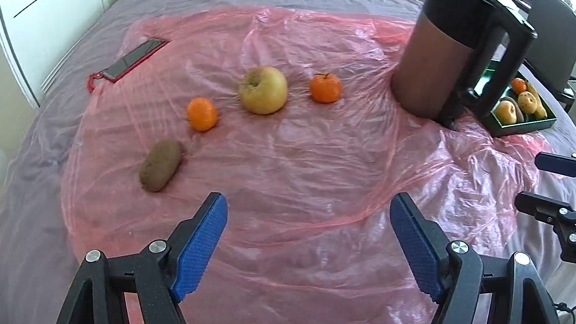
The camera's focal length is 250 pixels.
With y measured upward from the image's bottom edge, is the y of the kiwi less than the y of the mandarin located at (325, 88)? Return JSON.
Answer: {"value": "yes"}
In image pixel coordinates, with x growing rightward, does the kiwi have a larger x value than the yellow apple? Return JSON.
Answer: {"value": "no"}
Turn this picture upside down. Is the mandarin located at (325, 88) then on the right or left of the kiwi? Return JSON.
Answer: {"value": "left"}
